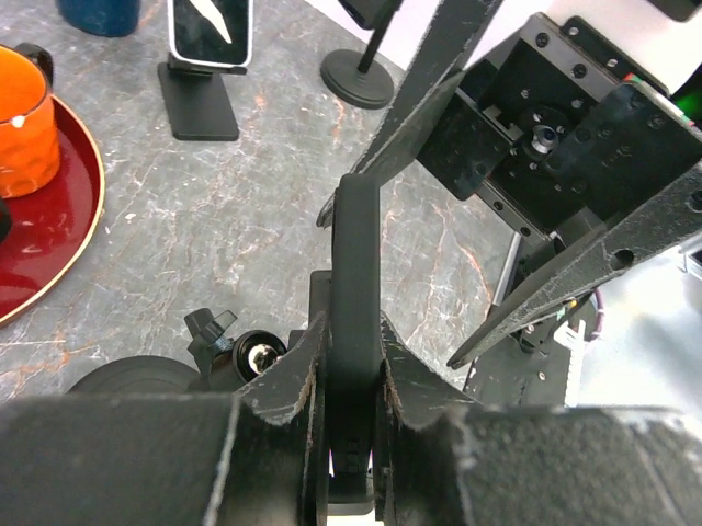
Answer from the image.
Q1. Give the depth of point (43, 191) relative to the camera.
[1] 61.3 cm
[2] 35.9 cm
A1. 2

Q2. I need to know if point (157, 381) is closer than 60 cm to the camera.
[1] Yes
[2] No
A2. 1

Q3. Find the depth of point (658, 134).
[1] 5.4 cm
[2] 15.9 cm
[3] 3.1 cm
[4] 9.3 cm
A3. 2

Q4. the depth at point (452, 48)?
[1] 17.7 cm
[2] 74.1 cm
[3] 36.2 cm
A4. 1

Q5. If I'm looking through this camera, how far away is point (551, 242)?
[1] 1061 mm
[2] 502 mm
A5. 2

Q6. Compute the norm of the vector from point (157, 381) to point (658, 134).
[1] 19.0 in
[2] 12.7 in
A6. 2

